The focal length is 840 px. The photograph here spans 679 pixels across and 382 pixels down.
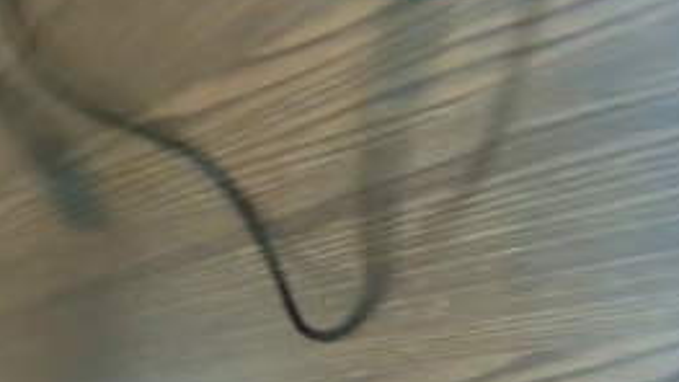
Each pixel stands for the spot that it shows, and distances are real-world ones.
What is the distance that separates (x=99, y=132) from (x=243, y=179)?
0.293 ft

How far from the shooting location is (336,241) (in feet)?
1.272

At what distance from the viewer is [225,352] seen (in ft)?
1.494

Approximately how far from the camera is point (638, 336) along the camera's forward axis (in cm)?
34.1

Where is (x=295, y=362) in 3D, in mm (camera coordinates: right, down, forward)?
(-24, 89, 434)

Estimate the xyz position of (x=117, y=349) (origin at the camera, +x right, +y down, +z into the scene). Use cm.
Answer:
(-13.8, 9.9, 50.2)

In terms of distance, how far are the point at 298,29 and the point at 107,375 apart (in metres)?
0.281

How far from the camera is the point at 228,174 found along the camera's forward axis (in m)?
0.400

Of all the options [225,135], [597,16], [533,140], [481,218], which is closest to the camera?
[597,16]

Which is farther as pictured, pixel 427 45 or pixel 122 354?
pixel 122 354

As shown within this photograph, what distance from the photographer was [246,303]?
0.432 meters

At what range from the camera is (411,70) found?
0.337 m

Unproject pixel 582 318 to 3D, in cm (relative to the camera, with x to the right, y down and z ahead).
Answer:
(9.4, 5.1, 34.9)

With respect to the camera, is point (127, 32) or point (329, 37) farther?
point (127, 32)

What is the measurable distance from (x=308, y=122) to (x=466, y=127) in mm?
69

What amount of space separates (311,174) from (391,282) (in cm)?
6.1

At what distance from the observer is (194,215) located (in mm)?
422

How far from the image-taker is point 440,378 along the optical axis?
1.293ft

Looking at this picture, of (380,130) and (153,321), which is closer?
(380,130)

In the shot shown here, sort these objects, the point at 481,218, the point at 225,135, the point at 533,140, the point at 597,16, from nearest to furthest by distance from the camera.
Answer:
the point at 597,16, the point at 533,140, the point at 481,218, the point at 225,135

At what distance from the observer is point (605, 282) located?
0.338 m

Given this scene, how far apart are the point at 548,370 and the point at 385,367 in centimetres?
7.7

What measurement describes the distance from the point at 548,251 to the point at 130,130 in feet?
0.681
